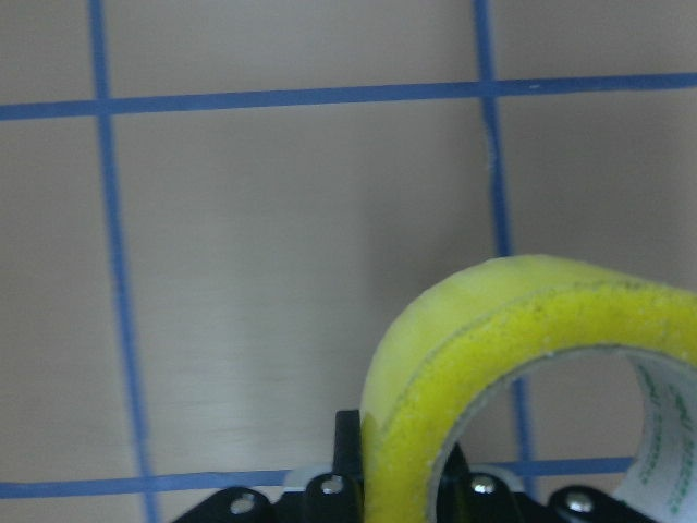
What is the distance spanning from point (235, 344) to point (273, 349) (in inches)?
0.94

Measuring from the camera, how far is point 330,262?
310mm

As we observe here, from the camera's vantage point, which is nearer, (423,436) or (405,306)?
(423,436)

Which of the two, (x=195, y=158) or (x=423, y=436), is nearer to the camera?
(x=423, y=436)

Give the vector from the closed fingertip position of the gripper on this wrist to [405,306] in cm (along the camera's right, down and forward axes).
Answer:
(2.0, -3.0, 15.0)

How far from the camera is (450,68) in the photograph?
0.303m

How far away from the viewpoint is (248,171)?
309 millimetres

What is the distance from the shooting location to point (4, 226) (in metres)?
0.313

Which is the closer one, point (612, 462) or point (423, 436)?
point (423, 436)

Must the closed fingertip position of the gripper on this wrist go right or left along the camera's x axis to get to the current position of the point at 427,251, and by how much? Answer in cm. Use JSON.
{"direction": "right", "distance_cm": 3.4}

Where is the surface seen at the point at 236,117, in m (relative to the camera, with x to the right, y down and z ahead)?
(-0.071, -0.088, 0.307)

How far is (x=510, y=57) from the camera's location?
30.2cm

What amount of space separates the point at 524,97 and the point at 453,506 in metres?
0.256

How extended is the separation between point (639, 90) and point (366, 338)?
0.223 m

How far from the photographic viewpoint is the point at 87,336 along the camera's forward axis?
0.315m

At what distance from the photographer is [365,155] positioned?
307 millimetres

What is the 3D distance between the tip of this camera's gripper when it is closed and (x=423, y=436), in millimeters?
49

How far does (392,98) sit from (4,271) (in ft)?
0.865

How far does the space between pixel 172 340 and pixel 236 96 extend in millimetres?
156

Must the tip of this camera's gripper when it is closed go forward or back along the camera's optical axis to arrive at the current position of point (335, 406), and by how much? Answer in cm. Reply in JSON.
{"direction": "forward", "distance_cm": 15.3}

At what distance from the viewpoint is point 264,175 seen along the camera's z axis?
0.309 metres

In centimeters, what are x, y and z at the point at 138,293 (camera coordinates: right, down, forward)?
(-13.3, 2.1, 31.3)

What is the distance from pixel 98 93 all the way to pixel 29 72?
0.045 meters

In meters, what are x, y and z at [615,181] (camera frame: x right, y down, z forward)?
(0.159, -0.048, 0.305)

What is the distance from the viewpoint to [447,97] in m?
0.303
